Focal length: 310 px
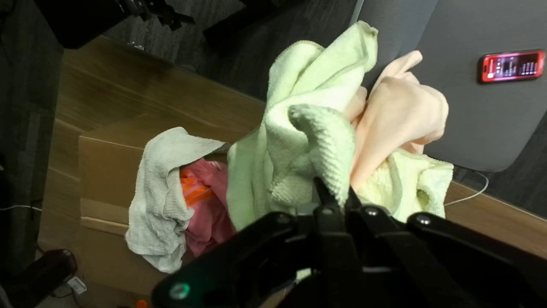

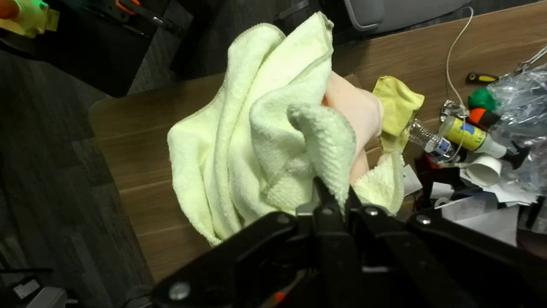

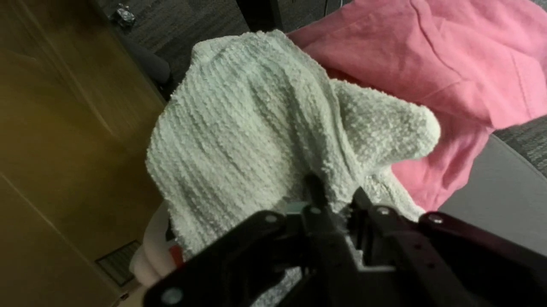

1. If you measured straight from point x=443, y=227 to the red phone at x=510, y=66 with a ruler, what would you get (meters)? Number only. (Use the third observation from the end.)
0.96
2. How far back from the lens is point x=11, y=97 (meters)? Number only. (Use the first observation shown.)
1.74
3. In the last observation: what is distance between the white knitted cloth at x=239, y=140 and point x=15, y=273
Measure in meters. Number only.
0.30
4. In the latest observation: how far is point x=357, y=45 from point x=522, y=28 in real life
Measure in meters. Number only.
0.10
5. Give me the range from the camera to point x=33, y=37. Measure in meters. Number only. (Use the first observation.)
1.62
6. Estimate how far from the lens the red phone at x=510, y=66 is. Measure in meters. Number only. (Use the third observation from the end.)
0.84
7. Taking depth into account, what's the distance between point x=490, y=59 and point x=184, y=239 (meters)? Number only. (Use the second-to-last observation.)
1.12
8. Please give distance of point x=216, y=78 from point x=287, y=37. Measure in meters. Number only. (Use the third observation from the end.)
0.40
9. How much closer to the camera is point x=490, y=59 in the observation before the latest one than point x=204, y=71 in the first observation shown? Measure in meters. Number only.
0.60
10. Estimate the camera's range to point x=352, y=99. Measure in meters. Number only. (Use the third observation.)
0.15
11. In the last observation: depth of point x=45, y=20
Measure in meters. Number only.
0.59
